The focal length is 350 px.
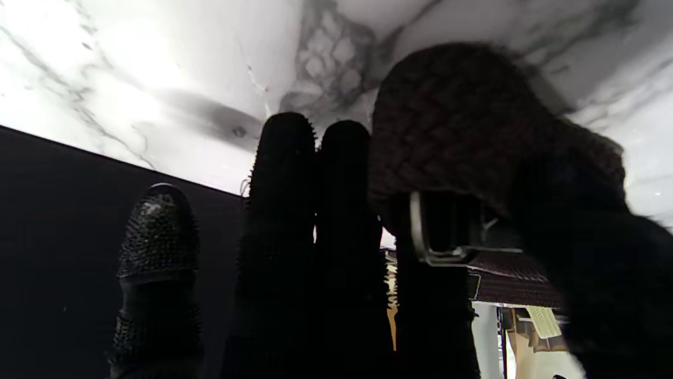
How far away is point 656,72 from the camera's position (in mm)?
83

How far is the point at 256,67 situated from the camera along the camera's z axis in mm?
94

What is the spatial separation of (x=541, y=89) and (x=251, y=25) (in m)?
0.075

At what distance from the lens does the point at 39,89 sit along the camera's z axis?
113 millimetres

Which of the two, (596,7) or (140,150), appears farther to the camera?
(140,150)

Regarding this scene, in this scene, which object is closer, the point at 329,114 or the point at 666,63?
the point at 666,63

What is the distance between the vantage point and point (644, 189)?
0.149 meters

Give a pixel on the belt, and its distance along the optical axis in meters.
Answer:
(448, 117), 0.078 meters

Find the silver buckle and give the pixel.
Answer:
[442, 231]

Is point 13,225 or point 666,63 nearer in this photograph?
point 666,63

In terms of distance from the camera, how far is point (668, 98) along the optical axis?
0.301 feet

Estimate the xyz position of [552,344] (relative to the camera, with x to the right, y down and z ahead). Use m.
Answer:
(1.549, 1.109, 2.504)

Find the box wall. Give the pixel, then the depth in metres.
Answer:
(28, 227), 0.134 metres

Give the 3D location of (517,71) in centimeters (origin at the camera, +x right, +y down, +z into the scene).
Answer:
(4.2, -2.7, 8.2)

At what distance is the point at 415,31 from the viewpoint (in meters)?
0.078

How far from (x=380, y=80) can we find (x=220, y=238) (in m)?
0.128

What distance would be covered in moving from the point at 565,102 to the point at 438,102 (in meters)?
0.045

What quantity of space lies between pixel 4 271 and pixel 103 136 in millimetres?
60

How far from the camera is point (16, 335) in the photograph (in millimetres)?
124

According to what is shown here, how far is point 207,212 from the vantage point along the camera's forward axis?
0.607 feet
